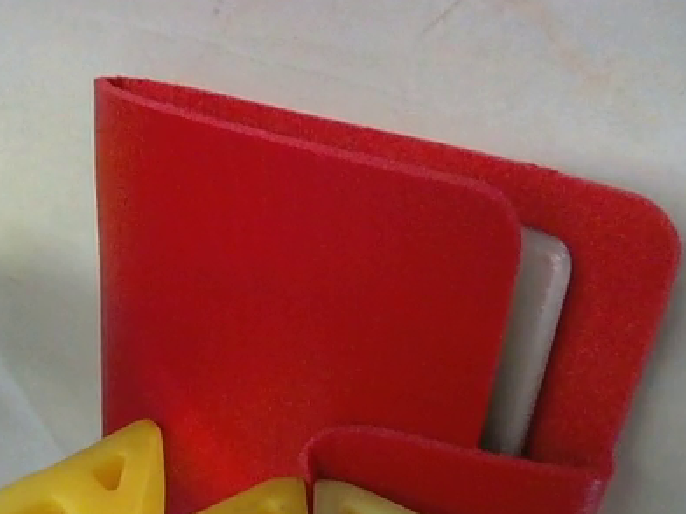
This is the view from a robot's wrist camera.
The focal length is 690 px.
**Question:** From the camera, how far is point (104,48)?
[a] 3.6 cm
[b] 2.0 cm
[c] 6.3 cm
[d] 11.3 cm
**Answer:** d

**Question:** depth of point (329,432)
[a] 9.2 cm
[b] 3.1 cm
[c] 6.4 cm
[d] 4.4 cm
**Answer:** a

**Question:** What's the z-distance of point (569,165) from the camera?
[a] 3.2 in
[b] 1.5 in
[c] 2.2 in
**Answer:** a

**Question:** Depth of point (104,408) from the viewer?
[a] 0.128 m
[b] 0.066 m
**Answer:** a

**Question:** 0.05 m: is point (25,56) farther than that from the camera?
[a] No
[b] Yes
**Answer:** b

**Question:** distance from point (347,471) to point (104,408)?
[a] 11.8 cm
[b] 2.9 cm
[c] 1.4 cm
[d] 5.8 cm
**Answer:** d

